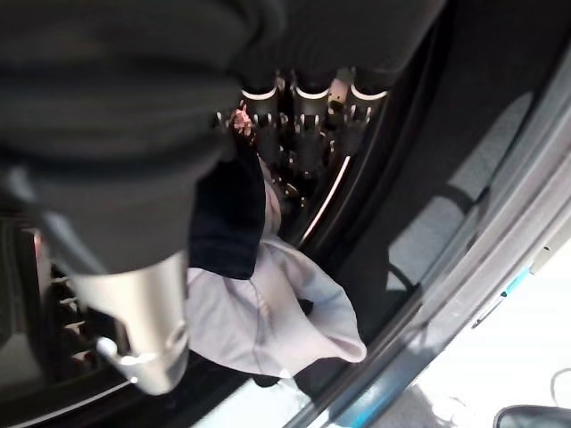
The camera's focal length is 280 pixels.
Input: Depth reading at pixel (502, 288), in inches?
Output: 7.3
Input: From where this photo was taken, how far away is pixel (76, 266), in inches?
Output: 2.5
Input: dist pixel (223, 108) to pixel (406, 57), in inches?
Output: 2.0
Input: How far is pixel (406, 57) from me, looking through this camera, in inches?
Output: 2.9
